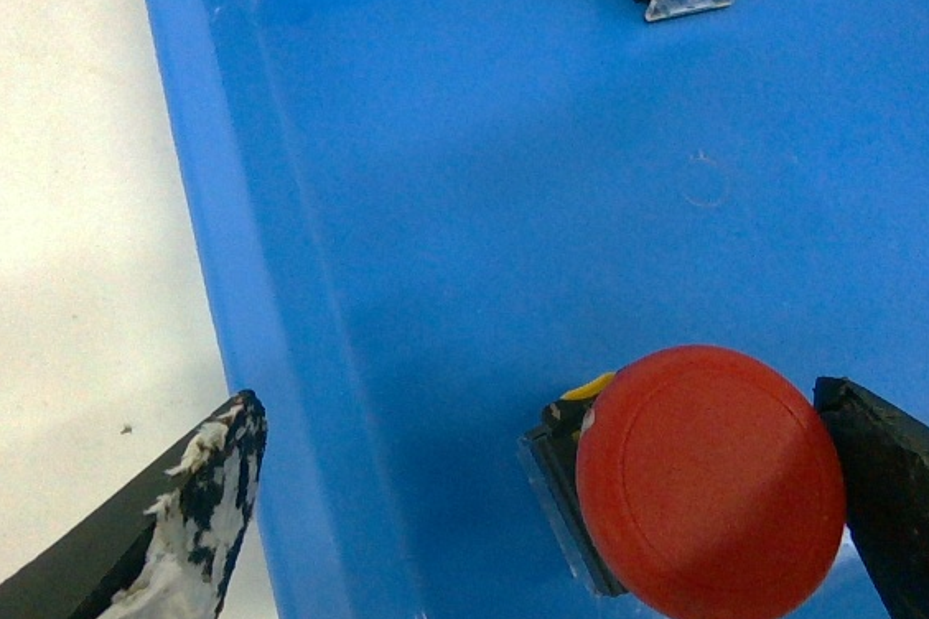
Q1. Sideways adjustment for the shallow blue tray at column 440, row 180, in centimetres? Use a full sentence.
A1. The lateral shift required before the jaws line up with the shallow blue tray at column 440, row 180 is 2.2 cm left.

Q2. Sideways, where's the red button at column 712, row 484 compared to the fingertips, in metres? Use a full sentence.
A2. To be in line with the red button at column 712, row 484, the fingertips should slide 0.021 m right.

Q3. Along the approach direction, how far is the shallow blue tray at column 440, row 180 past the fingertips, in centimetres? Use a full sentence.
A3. Measured along the approach axis, the fingertips are short of the shallow blue tray at column 440, row 180 by 9.8 cm.

